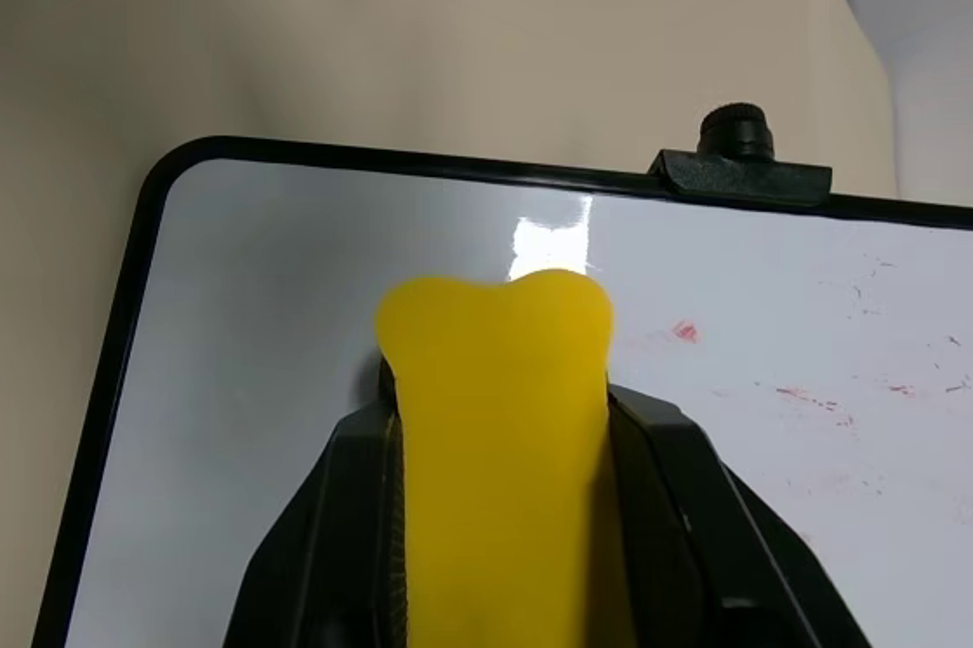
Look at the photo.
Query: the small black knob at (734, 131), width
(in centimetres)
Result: around 1.2 cm
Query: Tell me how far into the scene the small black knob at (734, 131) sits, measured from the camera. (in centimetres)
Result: around 12.0 cm
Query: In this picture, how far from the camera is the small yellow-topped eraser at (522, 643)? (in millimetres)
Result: around 82 mm
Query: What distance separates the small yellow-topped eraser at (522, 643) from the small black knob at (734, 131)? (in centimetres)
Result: around 9.4 cm
